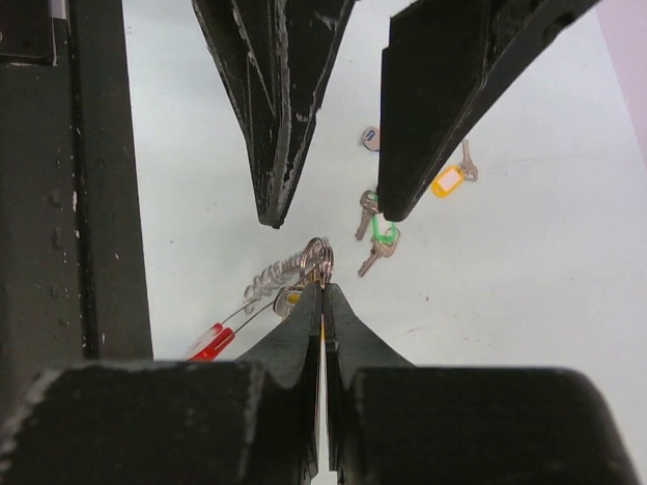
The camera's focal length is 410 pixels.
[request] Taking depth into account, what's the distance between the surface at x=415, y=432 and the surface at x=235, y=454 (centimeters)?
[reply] 1.4 cm.
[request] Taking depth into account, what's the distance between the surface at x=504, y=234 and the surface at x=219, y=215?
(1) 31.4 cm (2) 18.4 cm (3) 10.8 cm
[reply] (1) 31.4 cm
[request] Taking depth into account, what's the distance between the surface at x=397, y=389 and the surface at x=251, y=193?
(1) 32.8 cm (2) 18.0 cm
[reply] (1) 32.8 cm
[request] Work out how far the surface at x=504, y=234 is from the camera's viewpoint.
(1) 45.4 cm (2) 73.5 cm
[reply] (1) 45.4 cm
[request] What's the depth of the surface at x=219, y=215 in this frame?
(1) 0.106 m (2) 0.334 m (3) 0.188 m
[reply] (2) 0.334 m
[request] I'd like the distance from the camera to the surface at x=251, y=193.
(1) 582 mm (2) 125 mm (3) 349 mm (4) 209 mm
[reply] (3) 349 mm
